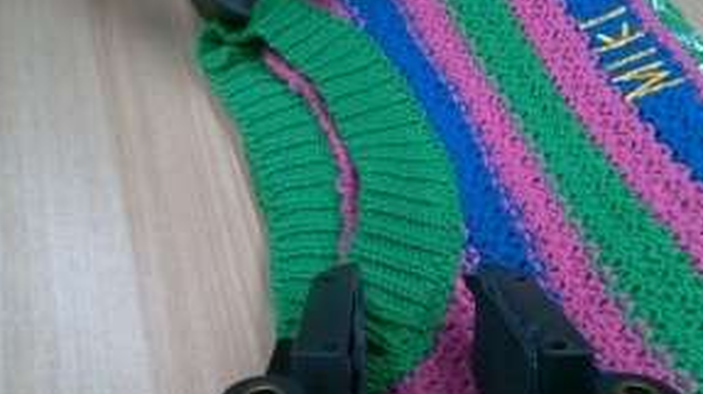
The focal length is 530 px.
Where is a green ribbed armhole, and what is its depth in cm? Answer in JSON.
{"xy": [292, 167], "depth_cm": 12.3}
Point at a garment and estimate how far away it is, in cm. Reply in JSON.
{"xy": [505, 121], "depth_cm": 13.3}
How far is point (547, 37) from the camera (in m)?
0.149
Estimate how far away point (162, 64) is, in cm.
15.4
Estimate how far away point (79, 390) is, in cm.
10.9
